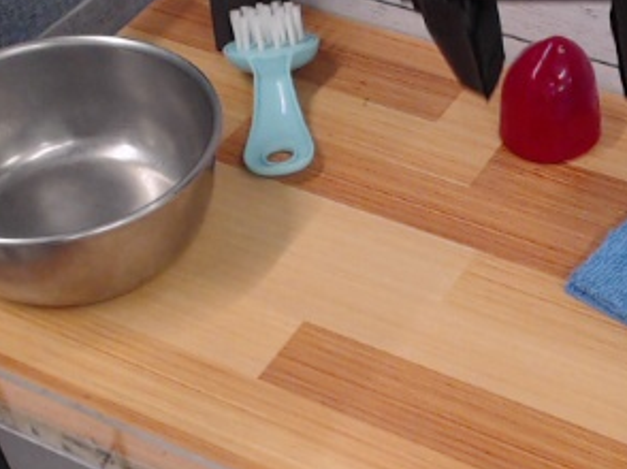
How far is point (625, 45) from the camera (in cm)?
41.7
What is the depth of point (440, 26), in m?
0.429
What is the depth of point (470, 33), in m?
0.430
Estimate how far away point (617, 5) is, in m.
0.403
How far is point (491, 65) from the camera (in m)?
0.456
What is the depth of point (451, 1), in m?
0.418
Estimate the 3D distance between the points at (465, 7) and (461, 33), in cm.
0.9
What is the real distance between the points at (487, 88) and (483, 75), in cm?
0.7
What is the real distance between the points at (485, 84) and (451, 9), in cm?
3.7
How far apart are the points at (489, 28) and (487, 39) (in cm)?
0.4
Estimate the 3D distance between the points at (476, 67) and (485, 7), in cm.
2.1
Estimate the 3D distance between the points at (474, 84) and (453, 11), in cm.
3.6
